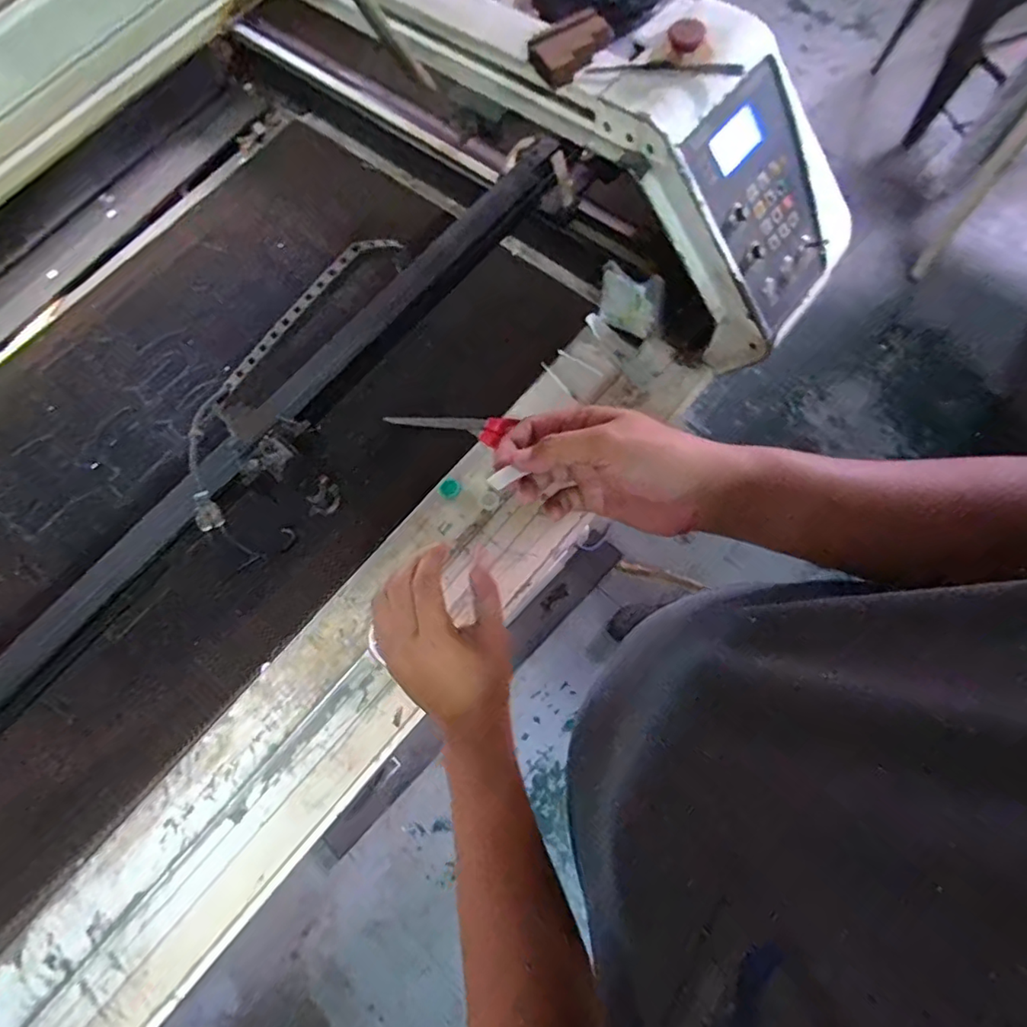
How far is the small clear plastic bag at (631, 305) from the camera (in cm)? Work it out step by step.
Opposite edges: (600, 292), (662, 311)
Actual span ≈ 8.7 cm
Span in pixels = √((662 - 600)² + (311 - 292)²) = 65 px
Focal length ≈ 560 px
Distance = focal length × actual span / span in pixels = 560 × 8.7 / 65 = 75.0 cm
